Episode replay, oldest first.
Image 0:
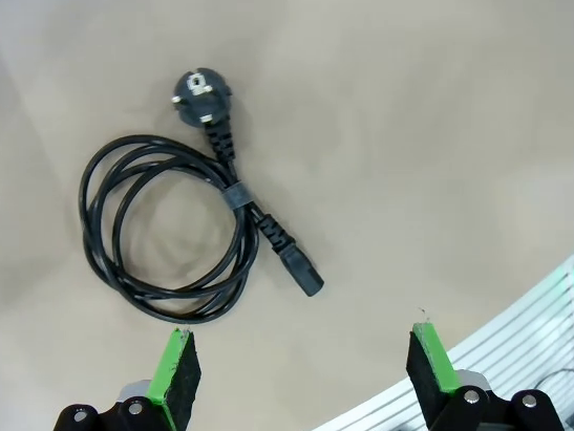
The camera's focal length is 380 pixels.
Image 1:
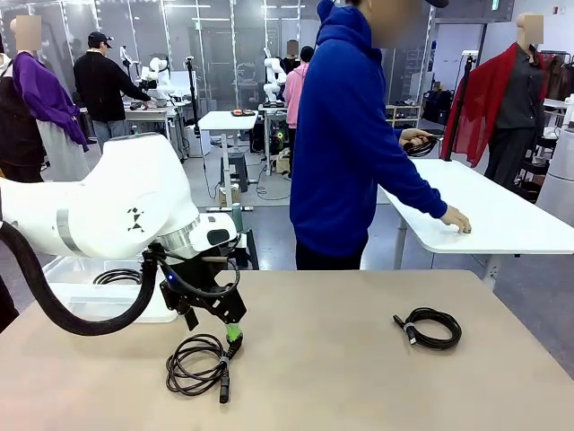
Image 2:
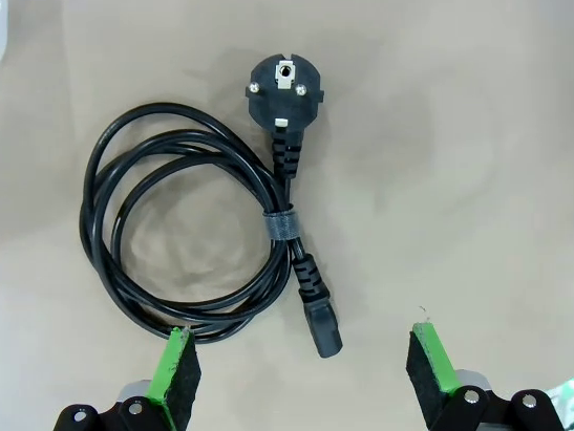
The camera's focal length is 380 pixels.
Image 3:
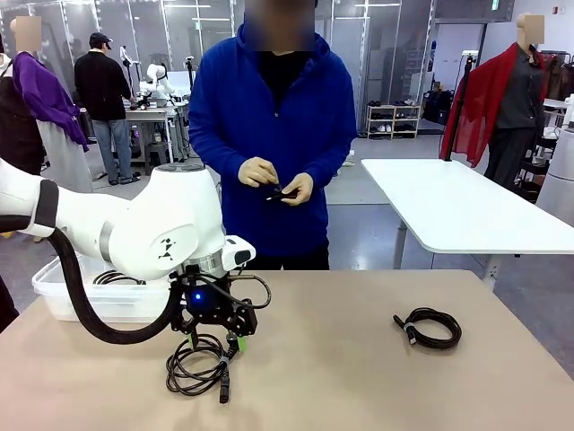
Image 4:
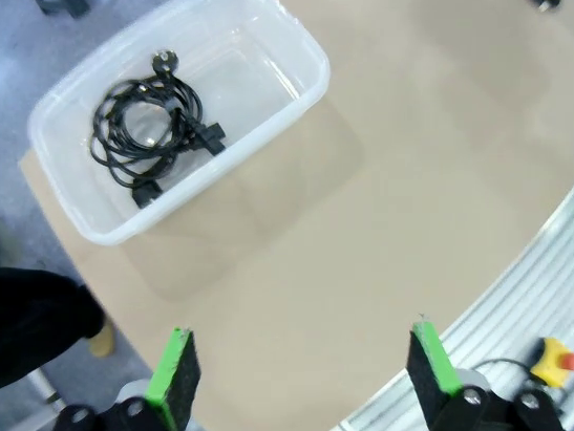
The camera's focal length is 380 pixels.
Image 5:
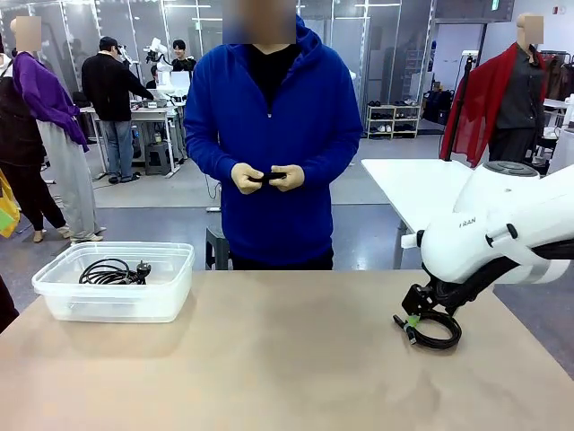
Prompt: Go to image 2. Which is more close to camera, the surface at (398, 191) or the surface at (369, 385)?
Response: The surface at (398, 191)

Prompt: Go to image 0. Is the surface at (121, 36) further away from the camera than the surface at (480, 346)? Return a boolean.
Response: False

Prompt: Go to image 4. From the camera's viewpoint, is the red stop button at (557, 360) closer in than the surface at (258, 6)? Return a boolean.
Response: False

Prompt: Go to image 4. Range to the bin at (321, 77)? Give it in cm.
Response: About 39.6 centimeters

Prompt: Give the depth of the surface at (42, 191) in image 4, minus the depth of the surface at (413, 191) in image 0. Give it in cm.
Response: 20.6 centimeters

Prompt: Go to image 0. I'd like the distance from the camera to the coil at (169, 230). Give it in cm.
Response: About 26.1 centimeters

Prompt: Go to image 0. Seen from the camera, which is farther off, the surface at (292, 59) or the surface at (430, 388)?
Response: The surface at (292, 59)

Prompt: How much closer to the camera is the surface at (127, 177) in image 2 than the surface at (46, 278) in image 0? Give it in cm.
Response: 5.2 centimeters

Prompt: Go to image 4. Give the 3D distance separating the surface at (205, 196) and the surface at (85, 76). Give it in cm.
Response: About 22.2 centimeters

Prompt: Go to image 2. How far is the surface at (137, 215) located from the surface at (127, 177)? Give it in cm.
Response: About 2.3 centimeters

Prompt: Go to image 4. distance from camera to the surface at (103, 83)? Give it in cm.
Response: About 43.2 centimeters

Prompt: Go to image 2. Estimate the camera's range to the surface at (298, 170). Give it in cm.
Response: About 20.6 centimeters

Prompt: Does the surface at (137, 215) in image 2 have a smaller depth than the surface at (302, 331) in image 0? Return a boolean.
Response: True

